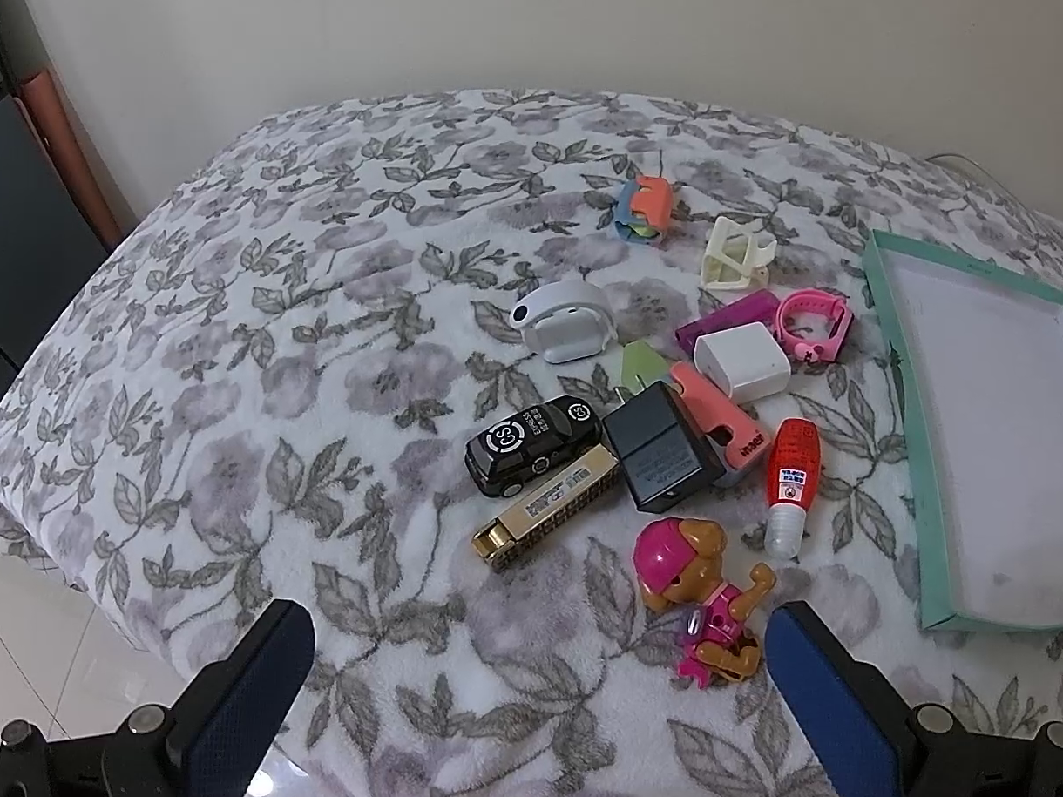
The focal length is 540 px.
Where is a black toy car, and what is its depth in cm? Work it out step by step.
Pixel: (550, 433)
Edges: (473, 478), (591, 407)
Apparent size = sqrt((591 - 473)^2 + (478 - 407)^2) = 138 px
Real size ≈ 7.3 cm
Depth = focal length * real size / apparent size = 540 * 7.3 / 138 = 28.6 cm
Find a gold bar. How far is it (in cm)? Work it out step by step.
Pixel: (550, 500)
Edges: (480, 556), (612, 454)
Apparent size = sqrt((612 - 480)^2 + (556 - 454)^2) = 167 px
Real size ≈ 8.1 cm
Depth = focal length * real size / apparent size = 540 * 8.1 / 167 = 26.2 cm
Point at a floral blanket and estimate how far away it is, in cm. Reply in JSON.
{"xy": [245, 417], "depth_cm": 33.0}
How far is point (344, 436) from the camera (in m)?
0.31
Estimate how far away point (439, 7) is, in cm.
52.0
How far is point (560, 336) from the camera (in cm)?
31.3
